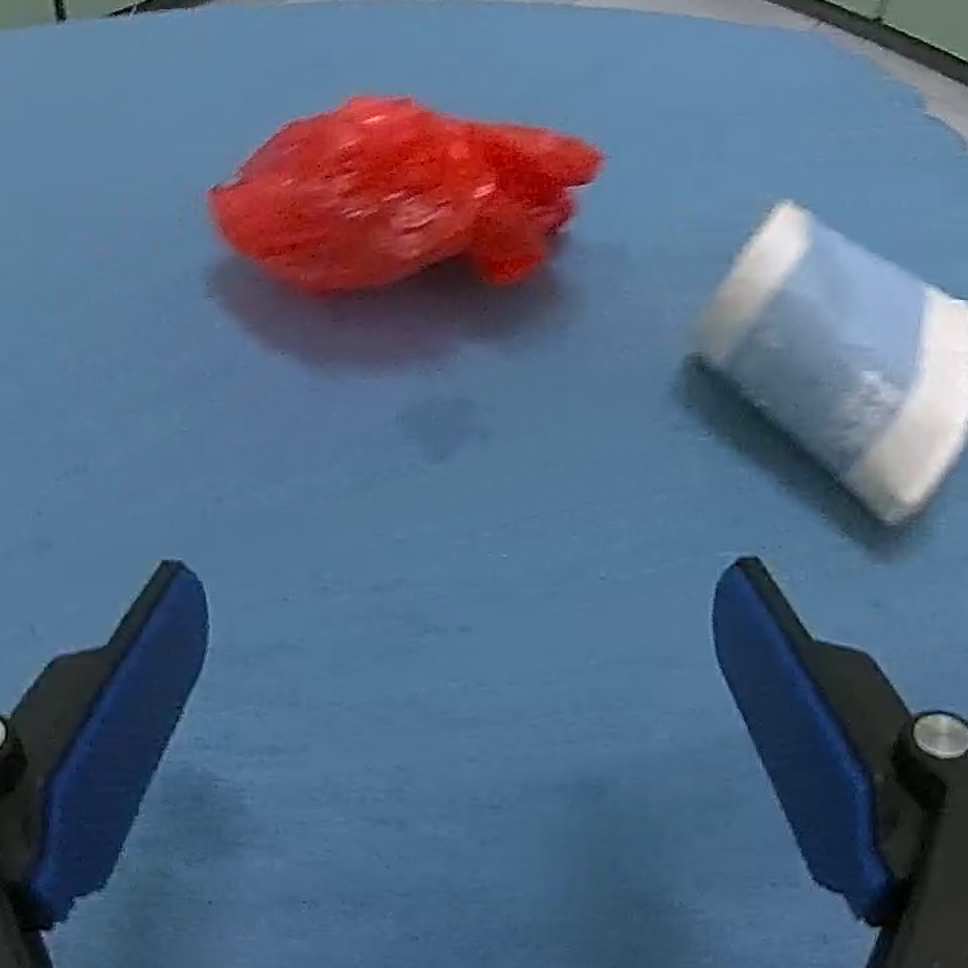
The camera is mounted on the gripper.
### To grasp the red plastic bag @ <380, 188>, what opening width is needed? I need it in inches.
1.9

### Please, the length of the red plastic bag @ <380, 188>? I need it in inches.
4.3

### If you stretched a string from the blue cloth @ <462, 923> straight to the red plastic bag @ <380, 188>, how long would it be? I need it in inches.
6.7

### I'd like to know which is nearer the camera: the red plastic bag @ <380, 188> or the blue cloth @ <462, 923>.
blue cloth

